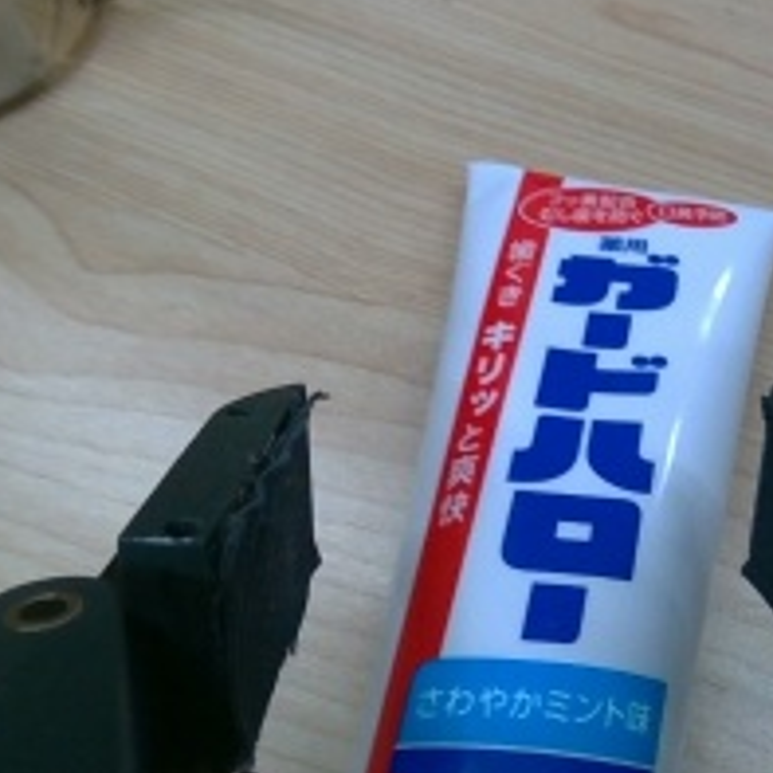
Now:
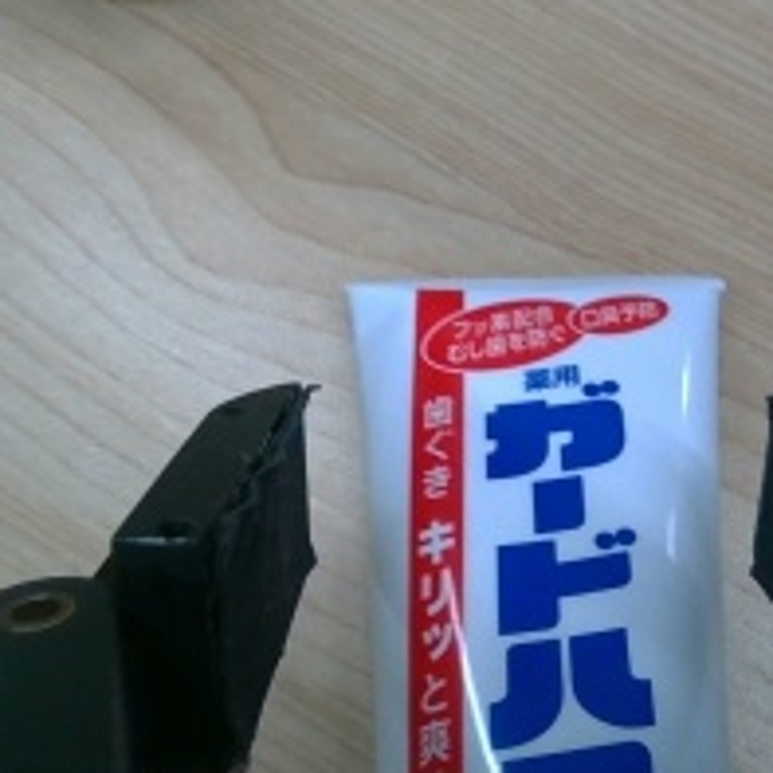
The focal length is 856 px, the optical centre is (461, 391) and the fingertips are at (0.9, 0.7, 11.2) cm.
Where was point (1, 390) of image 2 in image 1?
out of view
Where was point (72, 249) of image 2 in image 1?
out of view
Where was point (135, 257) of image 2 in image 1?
out of view
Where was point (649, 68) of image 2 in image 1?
[412, 128]
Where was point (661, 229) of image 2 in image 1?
[435, 268]
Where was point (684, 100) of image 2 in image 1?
[447, 151]
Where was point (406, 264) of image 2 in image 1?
[200, 334]
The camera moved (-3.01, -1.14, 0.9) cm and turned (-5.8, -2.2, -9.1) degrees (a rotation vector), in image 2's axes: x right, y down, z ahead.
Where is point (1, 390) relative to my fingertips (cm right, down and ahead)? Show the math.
In image 1: out of view, so can't triangulate
Depth by eye ≈ 14.5 cm
Right of the camera = (x - centre x) · depth / focal length = (1 - 461) · 14.5 / 856 = -7.8 cm
Down from the camera = (y - centre y) · depth / focal length = (390 - 391) · 14.5 / 856 = 0.0 cm
From the fingertips = (right, down, depth) - fingertips = (-7.8, 0.0, 14.5) - (0.9, 0.7, 11.2) = (-8.7, -0.7, 3.3) cm
Would closing now pinch that exact spot? no
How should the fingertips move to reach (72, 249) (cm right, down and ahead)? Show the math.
In image 1: out of view, so can't triangulate
Depth by eye ≈ 15.4 cm
Right of the camera = (x - centre x) · depth / focal length = (72 - 461) · 15.4 / 856 = -7.0 cm
Down from the camera = (y - centre y) · depth / focal length = (249 - 391) · 15.4 / 856 = -2.6 cm
From the fingertips = (right, down, depth) - fingertips = (-7.0, -2.6, 15.4) - (0.9, 0.7, 11.2) = (-7.9, -3.3, 4.2) cm
Would closing now pinch that exact spot? no
